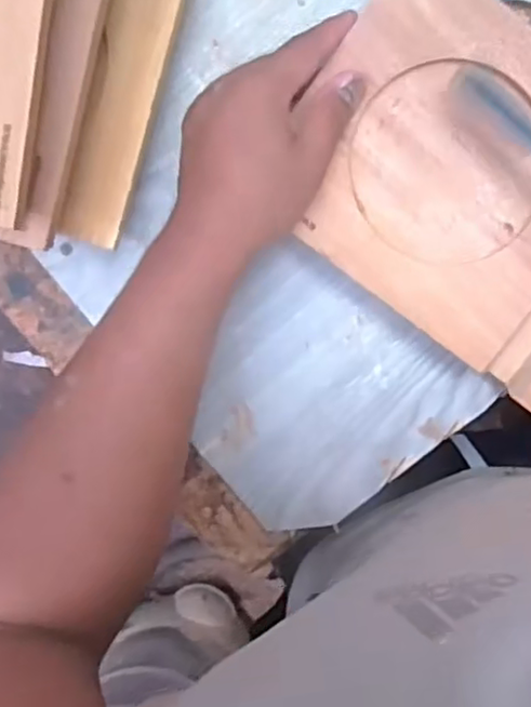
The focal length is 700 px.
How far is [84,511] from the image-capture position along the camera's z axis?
0.337 meters

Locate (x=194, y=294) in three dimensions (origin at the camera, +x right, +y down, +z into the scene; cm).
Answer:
(-3.5, -3.1, 35.9)

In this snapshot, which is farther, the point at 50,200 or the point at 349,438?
the point at 349,438

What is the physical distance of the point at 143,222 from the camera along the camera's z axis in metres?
0.449

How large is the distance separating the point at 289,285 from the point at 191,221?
92mm

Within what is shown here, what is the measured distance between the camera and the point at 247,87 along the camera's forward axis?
1.190ft

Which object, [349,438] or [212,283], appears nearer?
[212,283]

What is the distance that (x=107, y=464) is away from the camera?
0.345m

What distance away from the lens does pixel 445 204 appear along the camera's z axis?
15.56 inches

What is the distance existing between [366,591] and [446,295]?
0.672ft

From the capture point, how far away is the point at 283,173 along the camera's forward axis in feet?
1.185

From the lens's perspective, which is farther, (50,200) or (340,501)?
(340,501)

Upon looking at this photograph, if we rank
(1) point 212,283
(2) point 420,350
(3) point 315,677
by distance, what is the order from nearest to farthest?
(3) point 315,677 < (1) point 212,283 < (2) point 420,350

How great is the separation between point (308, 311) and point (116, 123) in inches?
6.22

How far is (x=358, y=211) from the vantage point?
39.7cm

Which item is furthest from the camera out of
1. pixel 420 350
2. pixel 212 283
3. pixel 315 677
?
pixel 420 350

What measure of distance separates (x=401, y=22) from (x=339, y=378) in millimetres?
215

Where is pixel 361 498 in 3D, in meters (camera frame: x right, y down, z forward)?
(0.065, 0.096, 0.460)

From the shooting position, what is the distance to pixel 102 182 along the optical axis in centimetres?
41.1

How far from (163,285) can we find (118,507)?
0.111 meters

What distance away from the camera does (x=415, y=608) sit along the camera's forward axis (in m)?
0.229

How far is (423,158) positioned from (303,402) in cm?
17.1

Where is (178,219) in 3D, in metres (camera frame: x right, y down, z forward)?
(-0.044, -0.072, 0.378)
